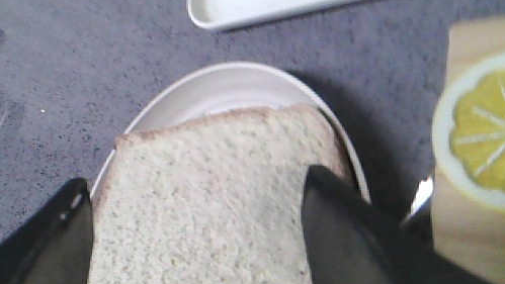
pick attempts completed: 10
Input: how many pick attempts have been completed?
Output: 10 attempts
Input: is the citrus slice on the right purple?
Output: no, it's yellow
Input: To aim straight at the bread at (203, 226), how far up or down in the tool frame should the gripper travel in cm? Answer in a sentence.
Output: In the tool frame, the up-or-down offset from the tool line to the bread at (203, 226) is 5.8 cm down.
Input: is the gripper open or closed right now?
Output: open
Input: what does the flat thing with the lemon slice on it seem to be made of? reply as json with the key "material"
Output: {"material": "cardboard"}
